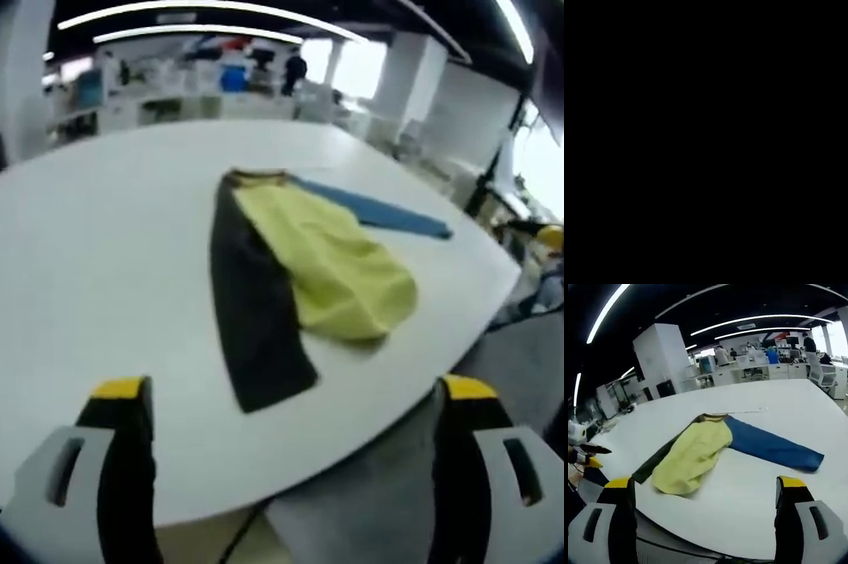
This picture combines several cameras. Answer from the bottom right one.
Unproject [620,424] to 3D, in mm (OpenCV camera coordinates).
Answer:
(-990, 9, 1144)

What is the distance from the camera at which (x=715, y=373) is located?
7.813 feet

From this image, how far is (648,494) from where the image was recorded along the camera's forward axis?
1.008 feet

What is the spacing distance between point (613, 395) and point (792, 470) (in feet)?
23.657

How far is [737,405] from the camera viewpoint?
0.692 metres

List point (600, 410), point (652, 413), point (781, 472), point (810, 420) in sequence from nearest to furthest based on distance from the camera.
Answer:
point (781, 472)
point (810, 420)
point (652, 413)
point (600, 410)

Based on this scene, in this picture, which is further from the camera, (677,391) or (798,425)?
(677,391)

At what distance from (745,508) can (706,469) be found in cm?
15.5

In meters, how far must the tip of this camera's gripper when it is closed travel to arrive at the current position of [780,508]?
0.079

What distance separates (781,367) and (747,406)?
1.901 meters

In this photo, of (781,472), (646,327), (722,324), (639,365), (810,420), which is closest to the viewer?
(781,472)

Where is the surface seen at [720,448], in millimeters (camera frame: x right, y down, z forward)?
(39, 79, 399)

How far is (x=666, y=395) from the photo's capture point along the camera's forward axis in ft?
9.335

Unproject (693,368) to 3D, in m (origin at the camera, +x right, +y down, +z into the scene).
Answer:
(-0.336, -1.266, 2.627)

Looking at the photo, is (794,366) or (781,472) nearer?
(781,472)

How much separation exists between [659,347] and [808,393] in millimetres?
3101

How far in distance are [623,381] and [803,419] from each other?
6.811 m

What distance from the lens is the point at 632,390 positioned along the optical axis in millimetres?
5074

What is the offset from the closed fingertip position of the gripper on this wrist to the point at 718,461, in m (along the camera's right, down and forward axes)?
(0.026, 0.060, 0.241)

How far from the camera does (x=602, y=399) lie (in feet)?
14.688

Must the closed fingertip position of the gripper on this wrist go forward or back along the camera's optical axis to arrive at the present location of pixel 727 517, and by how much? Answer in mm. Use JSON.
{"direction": "forward", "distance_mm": 81}

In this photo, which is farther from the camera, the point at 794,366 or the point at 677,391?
the point at 677,391

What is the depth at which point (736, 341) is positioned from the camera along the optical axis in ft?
16.956

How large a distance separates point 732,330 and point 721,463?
6.594 metres

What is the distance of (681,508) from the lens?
0.251 metres

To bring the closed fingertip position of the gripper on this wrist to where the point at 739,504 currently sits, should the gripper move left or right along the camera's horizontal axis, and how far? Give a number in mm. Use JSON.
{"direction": "right", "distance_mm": 65}

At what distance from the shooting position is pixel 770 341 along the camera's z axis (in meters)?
4.279
